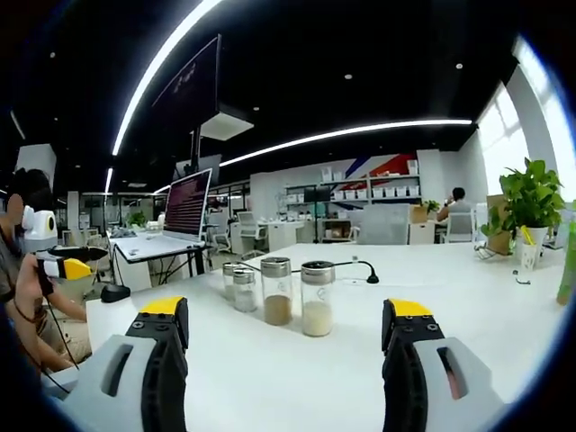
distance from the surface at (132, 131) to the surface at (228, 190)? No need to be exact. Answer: 356 cm.
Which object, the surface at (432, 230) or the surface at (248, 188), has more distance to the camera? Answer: The surface at (248, 188).
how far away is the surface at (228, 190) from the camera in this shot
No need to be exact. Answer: 579 cm.
